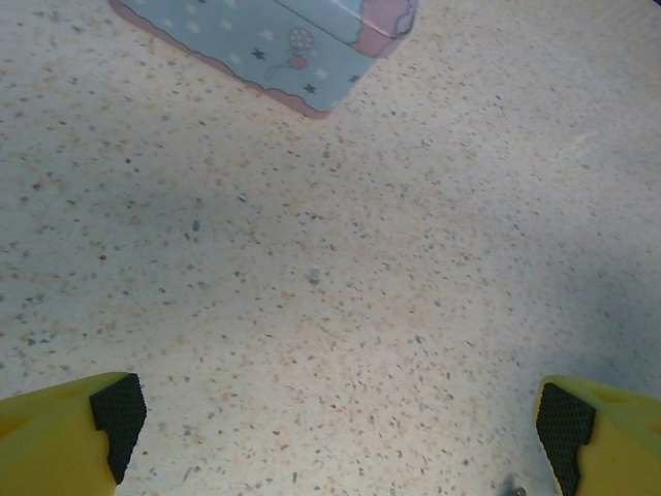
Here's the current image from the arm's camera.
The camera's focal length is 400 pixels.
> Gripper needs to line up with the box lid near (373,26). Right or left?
right
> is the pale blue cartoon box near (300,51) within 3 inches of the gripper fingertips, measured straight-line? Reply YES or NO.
NO
